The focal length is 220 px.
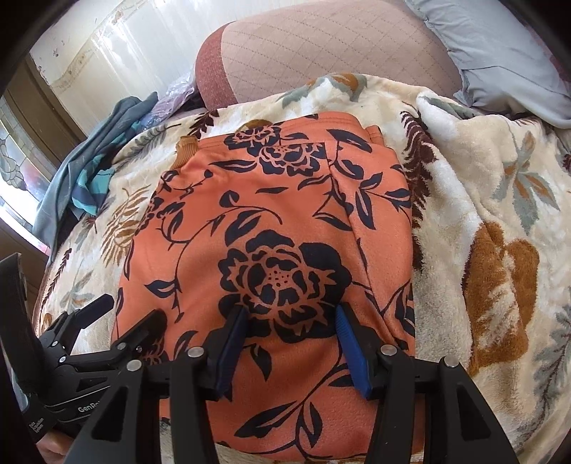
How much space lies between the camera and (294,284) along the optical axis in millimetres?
115

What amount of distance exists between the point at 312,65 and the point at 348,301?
1.340 feet

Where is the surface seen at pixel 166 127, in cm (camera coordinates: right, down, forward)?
(-23.9, -24.3, 32.8)

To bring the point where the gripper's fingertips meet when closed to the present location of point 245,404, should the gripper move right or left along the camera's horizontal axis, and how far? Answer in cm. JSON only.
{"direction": "left", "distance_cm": 2.3}

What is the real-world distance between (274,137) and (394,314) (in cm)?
18.9

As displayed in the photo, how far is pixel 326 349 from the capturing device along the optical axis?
0.334 ft

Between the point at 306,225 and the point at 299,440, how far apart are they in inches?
4.63

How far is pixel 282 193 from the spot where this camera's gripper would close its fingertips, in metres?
0.081

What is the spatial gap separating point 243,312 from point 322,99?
25.6 centimetres

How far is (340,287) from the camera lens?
0.112 metres

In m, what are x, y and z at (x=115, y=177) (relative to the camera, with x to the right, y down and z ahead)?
(-0.388, -0.167, 0.355)

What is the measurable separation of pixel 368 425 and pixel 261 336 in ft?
0.240

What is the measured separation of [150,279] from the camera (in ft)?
0.472

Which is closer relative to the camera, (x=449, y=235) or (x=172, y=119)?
(x=449, y=235)

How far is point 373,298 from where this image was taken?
0.107m

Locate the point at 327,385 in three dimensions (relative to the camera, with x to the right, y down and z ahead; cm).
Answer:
(1.9, 6.5, 9.2)

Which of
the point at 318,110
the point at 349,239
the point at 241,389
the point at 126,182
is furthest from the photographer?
the point at 126,182

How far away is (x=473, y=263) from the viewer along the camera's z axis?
0.122m

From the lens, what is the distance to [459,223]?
135mm

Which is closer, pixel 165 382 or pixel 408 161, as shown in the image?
pixel 165 382

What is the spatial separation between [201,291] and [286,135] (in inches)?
6.41

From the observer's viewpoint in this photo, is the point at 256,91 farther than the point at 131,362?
Yes

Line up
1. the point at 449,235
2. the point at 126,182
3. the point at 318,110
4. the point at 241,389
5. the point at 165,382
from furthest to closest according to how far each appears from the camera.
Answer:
the point at 126,182, the point at 318,110, the point at 449,235, the point at 241,389, the point at 165,382

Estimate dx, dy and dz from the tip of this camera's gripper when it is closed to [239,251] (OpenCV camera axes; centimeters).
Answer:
(-3.1, -3.7, 0.0)

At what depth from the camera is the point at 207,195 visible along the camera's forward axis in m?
0.175

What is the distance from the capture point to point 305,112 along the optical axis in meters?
0.232

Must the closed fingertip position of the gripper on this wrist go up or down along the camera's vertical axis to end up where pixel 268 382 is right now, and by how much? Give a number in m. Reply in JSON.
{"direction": "down", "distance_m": 0.028}
